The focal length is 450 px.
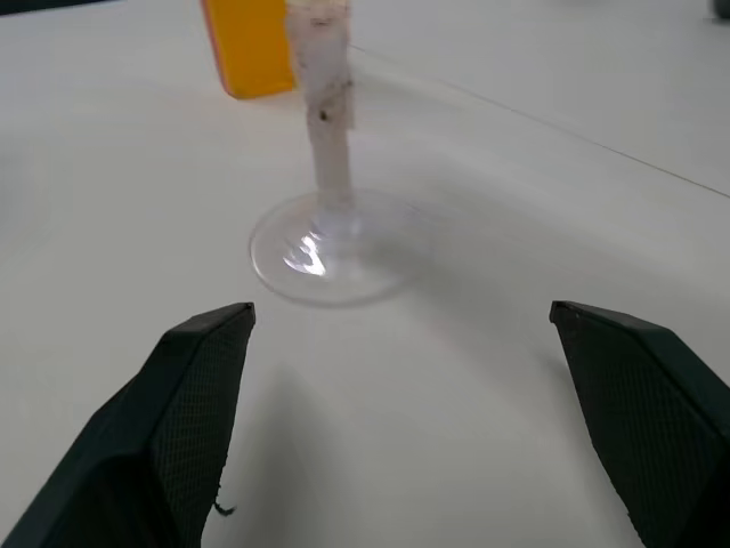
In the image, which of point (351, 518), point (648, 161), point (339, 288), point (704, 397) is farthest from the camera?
point (648, 161)

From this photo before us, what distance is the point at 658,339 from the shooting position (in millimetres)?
73

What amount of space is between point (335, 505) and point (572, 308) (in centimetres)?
6.9

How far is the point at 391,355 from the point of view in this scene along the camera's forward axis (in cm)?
13.7

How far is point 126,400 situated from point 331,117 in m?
0.095

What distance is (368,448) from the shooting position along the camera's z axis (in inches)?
4.50

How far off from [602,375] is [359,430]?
6.2 centimetres

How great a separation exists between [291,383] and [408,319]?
44mm

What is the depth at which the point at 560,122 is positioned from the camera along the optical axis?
25.8cm

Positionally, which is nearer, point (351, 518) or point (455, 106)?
point (351, 518)

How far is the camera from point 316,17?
111mm

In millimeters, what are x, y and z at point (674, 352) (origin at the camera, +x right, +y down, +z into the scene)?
(49, 12, 70)

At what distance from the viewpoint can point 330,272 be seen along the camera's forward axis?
167 mm

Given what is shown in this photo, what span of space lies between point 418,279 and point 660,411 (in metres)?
0.101

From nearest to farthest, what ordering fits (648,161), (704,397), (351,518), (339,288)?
1. (704,397)
2. (351,518)
3. (339,288)
4. (648,161)

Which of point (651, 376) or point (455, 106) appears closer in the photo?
point (651, 376)

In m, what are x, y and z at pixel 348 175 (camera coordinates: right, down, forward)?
(-0.004, -0.032, 0.149)

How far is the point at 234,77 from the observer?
0.912ft

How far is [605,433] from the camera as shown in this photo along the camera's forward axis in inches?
3.16

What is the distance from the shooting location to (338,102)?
5.03 inches

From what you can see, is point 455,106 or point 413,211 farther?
point 455,106

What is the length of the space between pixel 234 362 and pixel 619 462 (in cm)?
7.1

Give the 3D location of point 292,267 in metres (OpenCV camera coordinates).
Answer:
(-0.025, -0.002, 0.169)
